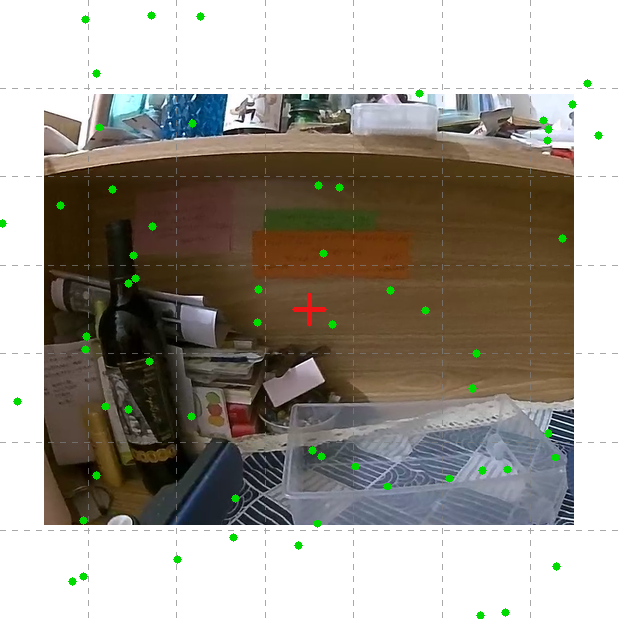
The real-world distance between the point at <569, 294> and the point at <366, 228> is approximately 32.7cm.
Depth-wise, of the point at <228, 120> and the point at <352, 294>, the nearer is the point at <228, 120>.
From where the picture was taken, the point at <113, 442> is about 40.2cm away.
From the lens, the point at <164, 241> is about 51.0cm away.
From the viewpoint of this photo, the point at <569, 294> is 49.4cm away.
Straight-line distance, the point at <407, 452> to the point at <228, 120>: 40.9cm.
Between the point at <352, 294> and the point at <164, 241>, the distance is 27.2cm.
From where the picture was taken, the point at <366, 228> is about 49.5cm away.
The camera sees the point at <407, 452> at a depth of 44.1cm.
